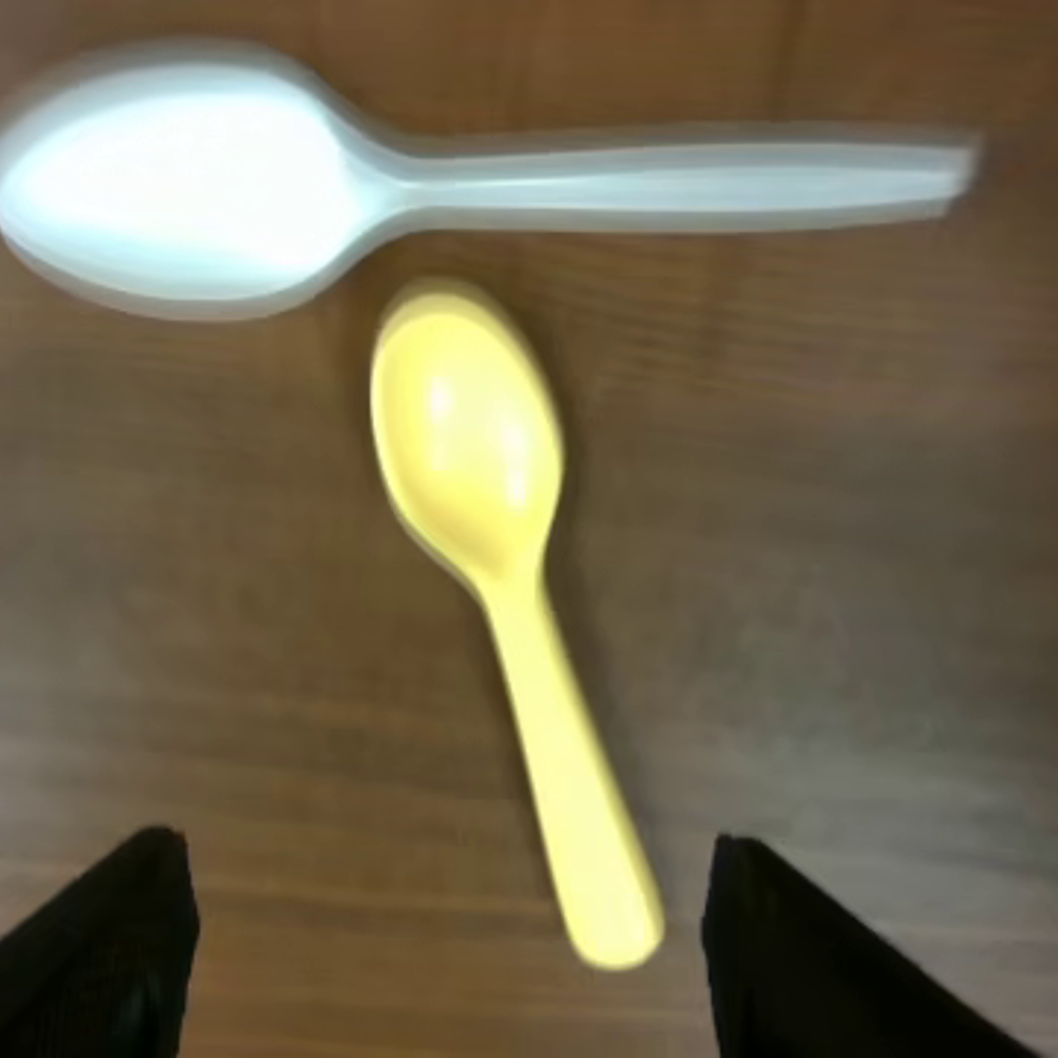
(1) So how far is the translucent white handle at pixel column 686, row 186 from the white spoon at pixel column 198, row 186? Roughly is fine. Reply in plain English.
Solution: It's about 3 in.
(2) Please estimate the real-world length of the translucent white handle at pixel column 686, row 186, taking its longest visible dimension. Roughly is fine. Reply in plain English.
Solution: Probably 4 in.
